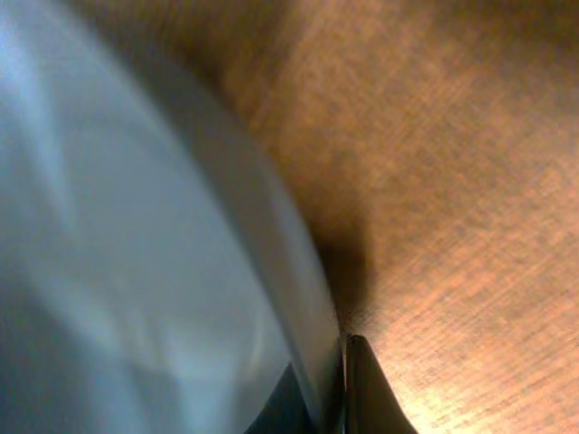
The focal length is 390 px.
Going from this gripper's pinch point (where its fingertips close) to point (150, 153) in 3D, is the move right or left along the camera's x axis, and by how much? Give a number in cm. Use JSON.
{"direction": "left", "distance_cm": 4.7}

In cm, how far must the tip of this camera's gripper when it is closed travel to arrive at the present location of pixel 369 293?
2.2

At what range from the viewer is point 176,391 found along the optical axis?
0.143 meters

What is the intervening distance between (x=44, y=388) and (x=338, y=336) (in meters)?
0.130

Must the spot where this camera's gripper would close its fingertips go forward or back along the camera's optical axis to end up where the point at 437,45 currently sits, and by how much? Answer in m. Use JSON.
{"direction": "back", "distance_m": 0.018}

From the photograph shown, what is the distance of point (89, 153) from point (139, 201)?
21mm

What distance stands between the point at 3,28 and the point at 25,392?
0.133 meters

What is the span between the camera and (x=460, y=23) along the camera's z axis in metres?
0.074

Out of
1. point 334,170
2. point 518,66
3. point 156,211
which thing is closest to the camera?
point 518,66

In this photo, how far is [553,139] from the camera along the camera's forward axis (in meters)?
0.073

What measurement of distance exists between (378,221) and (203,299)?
0.062m

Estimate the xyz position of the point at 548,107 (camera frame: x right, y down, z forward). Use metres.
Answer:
(0.050, -0.021, 0.072)

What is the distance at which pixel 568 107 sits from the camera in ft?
0.230

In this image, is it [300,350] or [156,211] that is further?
[156,211]

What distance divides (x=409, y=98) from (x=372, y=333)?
2.51 inches

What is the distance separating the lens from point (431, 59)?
0.257 ft

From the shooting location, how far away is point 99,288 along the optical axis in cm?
14.2

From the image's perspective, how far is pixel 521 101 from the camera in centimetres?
7.3

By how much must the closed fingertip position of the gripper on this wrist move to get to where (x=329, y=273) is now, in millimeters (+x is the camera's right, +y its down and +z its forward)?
(3, -19, 13)

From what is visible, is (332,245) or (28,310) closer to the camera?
(332,245)

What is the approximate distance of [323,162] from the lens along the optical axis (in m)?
0.097

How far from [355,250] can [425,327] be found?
2.7 centimetres

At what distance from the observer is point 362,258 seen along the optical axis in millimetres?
102

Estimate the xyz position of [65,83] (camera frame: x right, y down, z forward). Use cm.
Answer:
(-6.4, -3.8, 11.8)

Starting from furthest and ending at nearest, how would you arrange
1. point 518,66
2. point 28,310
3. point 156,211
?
point 28,310 → point 156,211 → point 518,66

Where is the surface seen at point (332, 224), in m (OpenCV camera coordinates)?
(0.011, 0.002, 0.102)

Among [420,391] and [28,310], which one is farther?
[28,310]
